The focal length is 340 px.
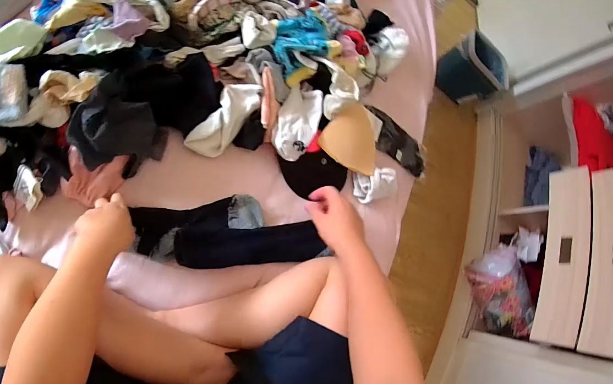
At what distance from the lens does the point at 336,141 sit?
57.7 centimetres

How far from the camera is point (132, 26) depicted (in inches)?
16.73

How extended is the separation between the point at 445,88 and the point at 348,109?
93.9 centimetres

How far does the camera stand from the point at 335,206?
0.496 metres

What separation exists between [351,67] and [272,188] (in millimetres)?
269

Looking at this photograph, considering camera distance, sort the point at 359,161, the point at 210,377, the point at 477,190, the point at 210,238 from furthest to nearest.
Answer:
the point at 477,190, the point at 359,161, the point at 210,238, the point at 210,377

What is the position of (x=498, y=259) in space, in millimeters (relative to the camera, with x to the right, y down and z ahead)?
(655, 184, 987)

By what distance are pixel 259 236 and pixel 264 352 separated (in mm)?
197

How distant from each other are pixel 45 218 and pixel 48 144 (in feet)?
0.407

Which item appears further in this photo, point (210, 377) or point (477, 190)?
point (477, 190)

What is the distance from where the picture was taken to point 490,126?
1254 mm

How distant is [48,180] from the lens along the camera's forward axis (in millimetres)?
423

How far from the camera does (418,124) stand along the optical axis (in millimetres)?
729

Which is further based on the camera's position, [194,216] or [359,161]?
[359,161]

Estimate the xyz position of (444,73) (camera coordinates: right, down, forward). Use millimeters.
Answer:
(582, -494, 1249)

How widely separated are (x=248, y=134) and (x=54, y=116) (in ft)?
1.017

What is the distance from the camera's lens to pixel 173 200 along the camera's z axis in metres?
0.507

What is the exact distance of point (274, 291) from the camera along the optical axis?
0.479 meters

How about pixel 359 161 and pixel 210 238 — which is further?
pixel 359 161

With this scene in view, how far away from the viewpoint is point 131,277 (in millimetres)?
457

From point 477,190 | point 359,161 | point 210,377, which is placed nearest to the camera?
point 210,377

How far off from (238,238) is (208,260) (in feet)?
0.202

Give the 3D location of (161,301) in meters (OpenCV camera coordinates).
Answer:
(-0.220, 0.165, 0.464)
